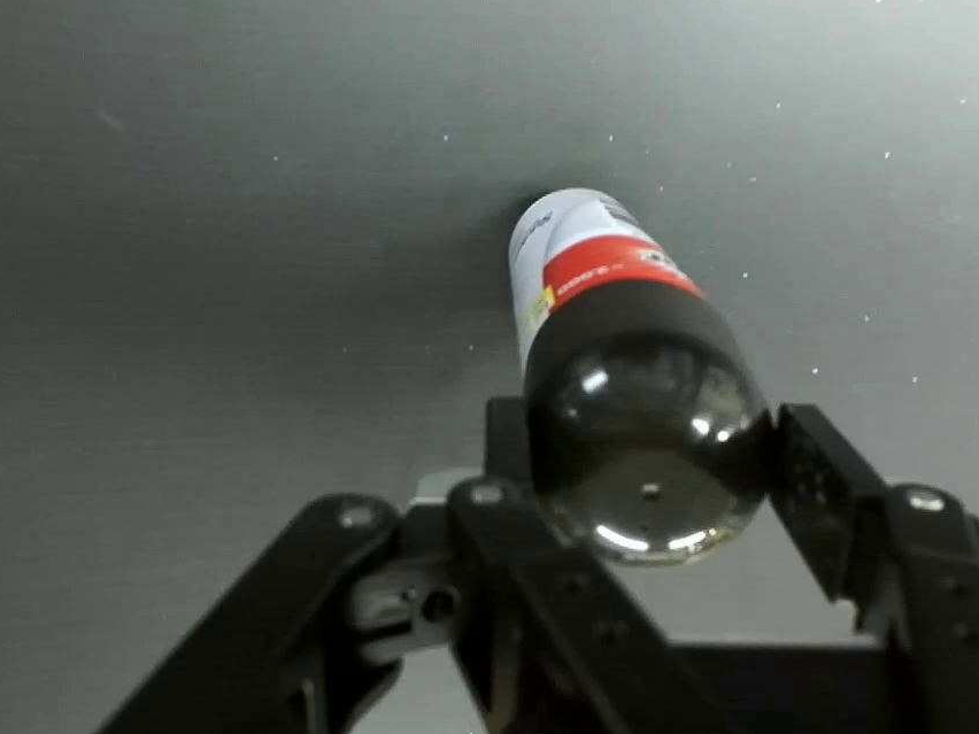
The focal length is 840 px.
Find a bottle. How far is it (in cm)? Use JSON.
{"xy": [644, 401], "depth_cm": 16.0}
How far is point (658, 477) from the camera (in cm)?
16.0
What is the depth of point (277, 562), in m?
0.106
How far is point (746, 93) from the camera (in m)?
0.330
